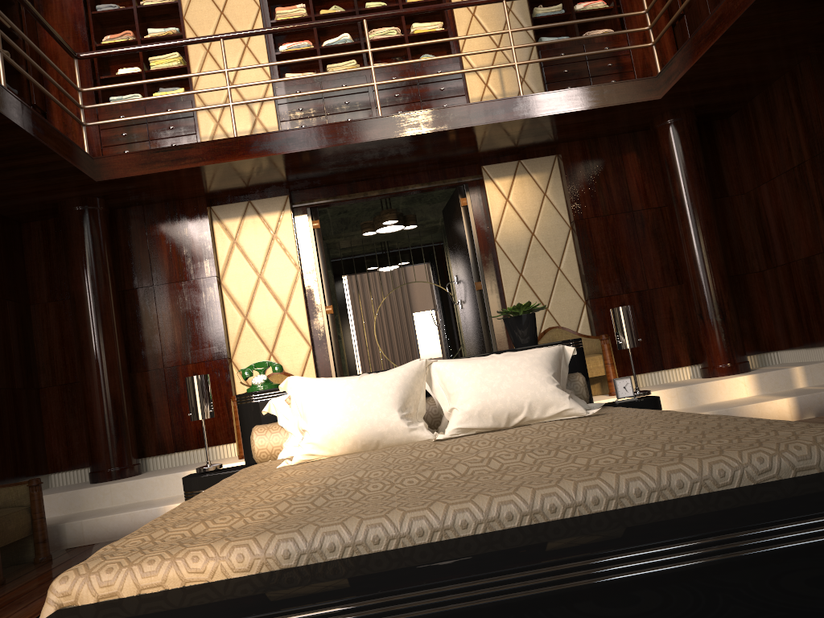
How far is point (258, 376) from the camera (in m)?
3.129
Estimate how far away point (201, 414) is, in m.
2.867
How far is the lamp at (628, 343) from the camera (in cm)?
306.0
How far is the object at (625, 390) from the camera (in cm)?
291.6
